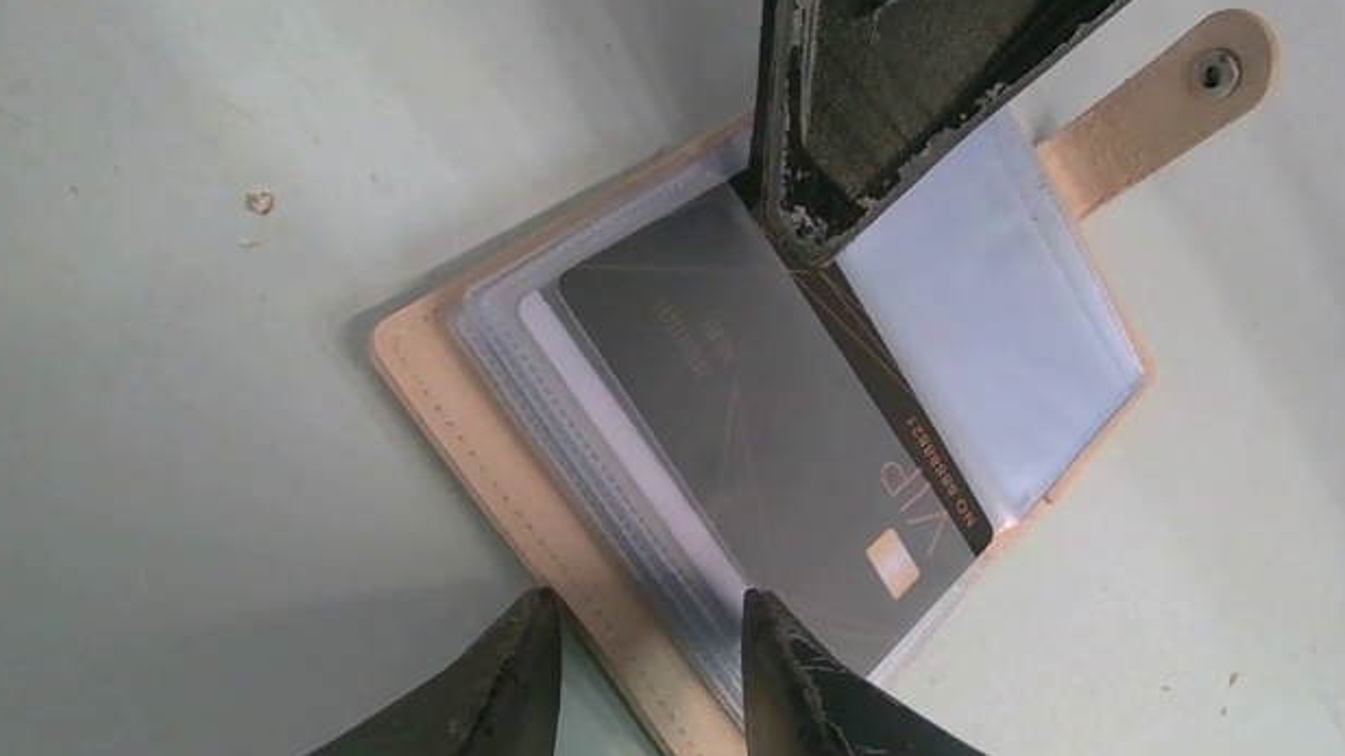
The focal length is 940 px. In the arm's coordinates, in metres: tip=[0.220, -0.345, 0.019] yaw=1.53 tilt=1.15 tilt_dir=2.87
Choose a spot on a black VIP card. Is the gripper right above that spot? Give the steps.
Black VIP card: at (689, 310)
Spot straight below the gripper: (640, 613)
Offset right in the image ≈ 0.008 m
Offset up in the image ≈ 0.052 m
Image right, in the arm's axes = (cos(yaw), sin(yaw)) = (cos(1.53), sin(1.53)) = (0.041, 0.999)
Image up, in the arm's axes = (-sin(yaw), cos(yaw)) = (-0.999, 0.041)
Move = offset right · image right + offset up · image up = 0.008 · (0.041, 0.999) + 0.052 · (-0.999, 0.041) = (-0.052, 0.010) m
Target = tip + move = (0.220, -0.345) + (-0.052, 0.010) = (0.168, -0.335) m
Length of the move = √((-0.052)² + 0.010²) = 0.053 m
Lined up (within 0.02 m)? 0.053 ≥ 0.02, so no
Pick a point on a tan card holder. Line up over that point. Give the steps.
Tan card holder: at (1202, 83)
Spot straight below the gripper: (640, 613)
Offset right in the image ≈ 0.114 m
Offset up in the image ≈ 0.111 m
Image right, in the arm's axes = (cos(yaw), sin(yaw)) = (cos(1.53), sin(1.53)) = (0.041, 0.999)
Image up, in the arm's axes = (-sin(yaw), cos(yaw)) = (-0.999, 0.041)
Move = offset right · image right + offset up · image up = 0.114 · (0.041, 0.999) + 0.111 · (-0.999, 0.041) = (-0.106, 0.118) m
Target = tip + move = (0.220, -0.345) + (-0.106, 0.118) = (0.114, -0.227) m
Length of the move = √((-0.106)² + 0.118²) = 0.159 m
Lined up to begin with (within 0.02 m)? 0.159 ≥ 0.02, so no
